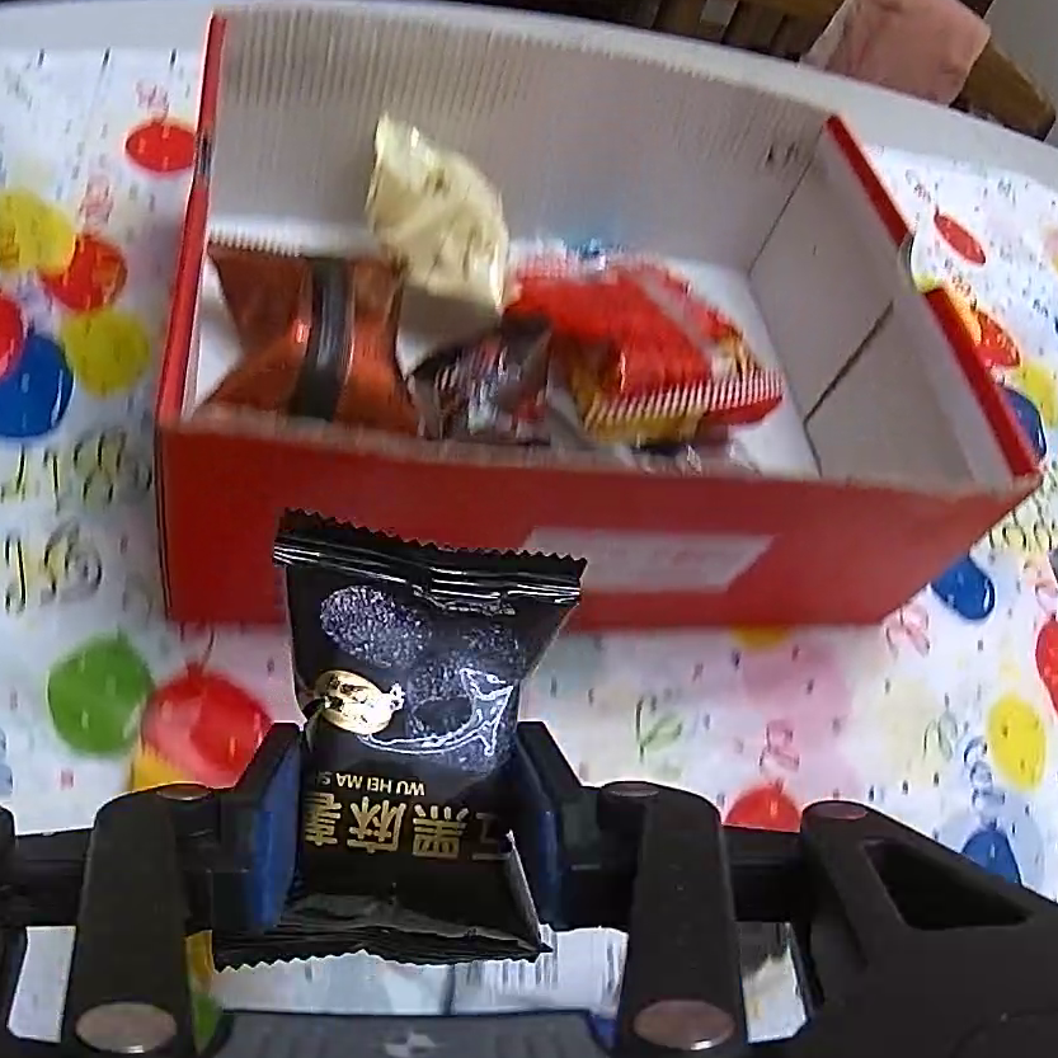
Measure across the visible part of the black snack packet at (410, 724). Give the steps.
Physical size ≈ 6.6 cm
Edges: (385, 957), (430, 547)
Size in pixels = √((430 − 385)² + (957 − 547)²) = 412 px
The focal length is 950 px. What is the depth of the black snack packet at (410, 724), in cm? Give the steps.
Depth = focal length × physical size ÷ size in pixels = 950 × 6.6 ÷ 412 = 15.2 cm
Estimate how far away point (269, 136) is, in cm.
37.8
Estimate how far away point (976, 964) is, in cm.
6.0
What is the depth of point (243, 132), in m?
0.374
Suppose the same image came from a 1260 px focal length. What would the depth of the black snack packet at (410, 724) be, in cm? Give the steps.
Depth = focal length × physical size ÷ size in pixels = 1260 × 6.6 ÷ 412 = 20.2 cm
